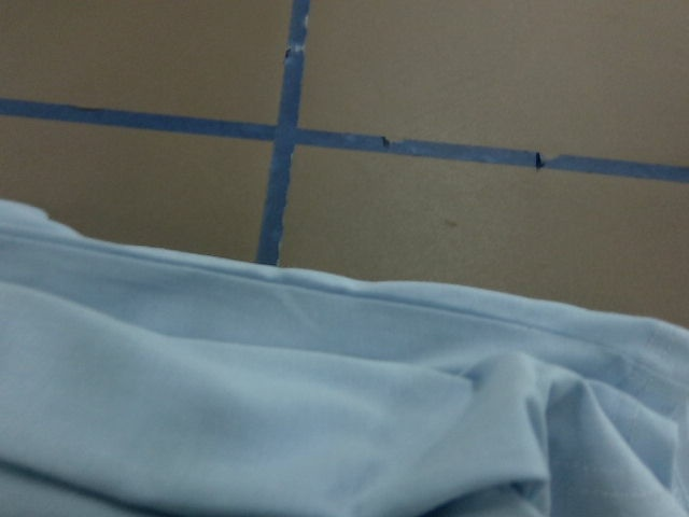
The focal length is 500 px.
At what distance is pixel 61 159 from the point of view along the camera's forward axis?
22.1 centimetres

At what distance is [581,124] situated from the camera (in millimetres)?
265

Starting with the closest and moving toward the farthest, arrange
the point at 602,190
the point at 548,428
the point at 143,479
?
the point at 143,479, the point at 548,428, the point at 602,190

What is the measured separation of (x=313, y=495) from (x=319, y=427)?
2.0cm

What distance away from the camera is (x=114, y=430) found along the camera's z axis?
0.154 meters

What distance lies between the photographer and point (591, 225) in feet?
0.764

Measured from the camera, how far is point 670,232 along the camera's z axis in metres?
0.235

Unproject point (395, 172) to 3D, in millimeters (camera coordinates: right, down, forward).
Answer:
(24, -40, 236)

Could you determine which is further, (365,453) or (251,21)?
(251,21)

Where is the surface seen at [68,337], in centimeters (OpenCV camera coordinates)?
(-9.4, 2.7, 16.9)

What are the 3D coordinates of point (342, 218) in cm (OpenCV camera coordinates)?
(-0.1, -1.7, 22.1)

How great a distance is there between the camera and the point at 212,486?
0.480ft

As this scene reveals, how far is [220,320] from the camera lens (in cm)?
18.5

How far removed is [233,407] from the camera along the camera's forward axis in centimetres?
15.8

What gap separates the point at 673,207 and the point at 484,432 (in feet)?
0.544

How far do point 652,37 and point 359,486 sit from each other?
1.051 ft

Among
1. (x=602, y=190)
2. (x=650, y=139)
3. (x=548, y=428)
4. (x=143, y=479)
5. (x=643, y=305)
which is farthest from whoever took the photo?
(x=650, y=139)

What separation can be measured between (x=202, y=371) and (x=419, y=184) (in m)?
0.129

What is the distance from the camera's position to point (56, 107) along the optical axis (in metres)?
0.235

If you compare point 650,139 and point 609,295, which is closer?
point 609,295

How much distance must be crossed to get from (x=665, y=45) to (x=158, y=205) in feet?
1.024

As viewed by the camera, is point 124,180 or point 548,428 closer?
point 548,428

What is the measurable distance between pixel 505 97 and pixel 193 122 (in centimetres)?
16.4
